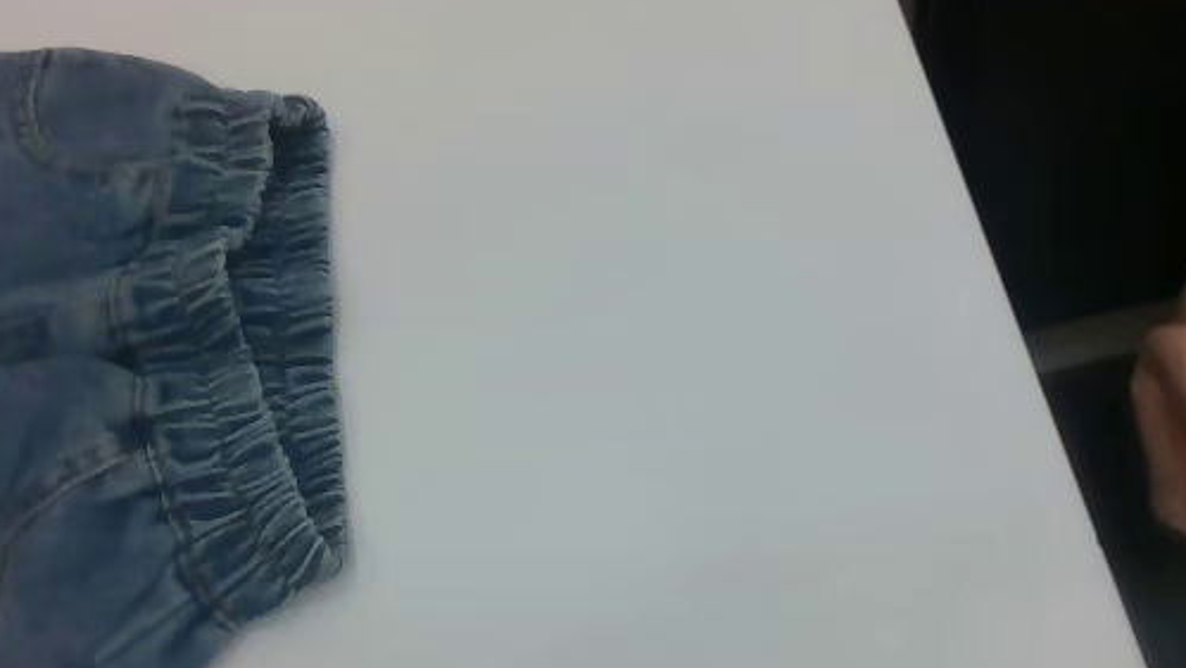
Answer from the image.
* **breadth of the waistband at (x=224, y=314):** 7.1 cm.
